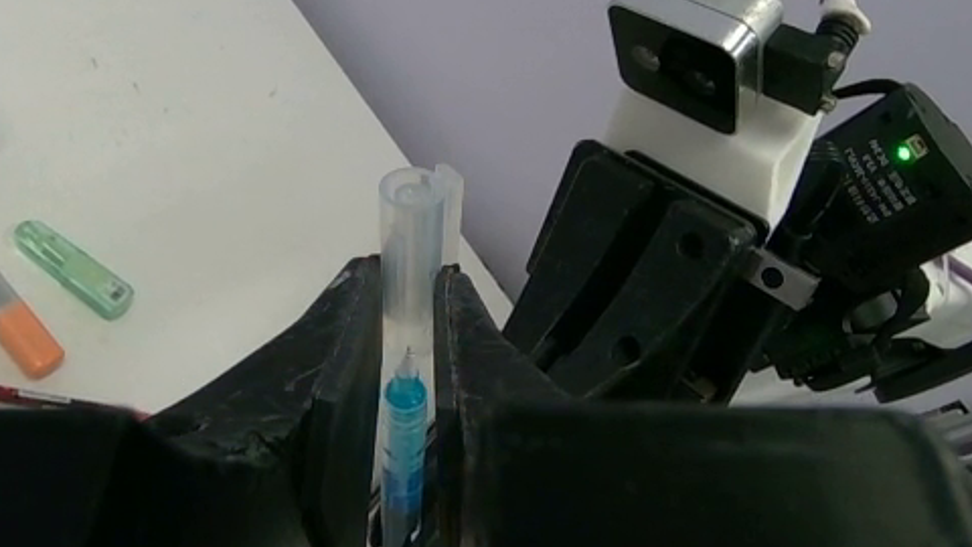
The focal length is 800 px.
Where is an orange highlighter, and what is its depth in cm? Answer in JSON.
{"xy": [15, 325], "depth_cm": 46.5}
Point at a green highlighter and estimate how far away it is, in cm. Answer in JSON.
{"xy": [63, 260], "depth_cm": 51.4}
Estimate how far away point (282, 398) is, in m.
0.084
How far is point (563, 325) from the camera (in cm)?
22.8
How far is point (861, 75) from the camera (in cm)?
68.2
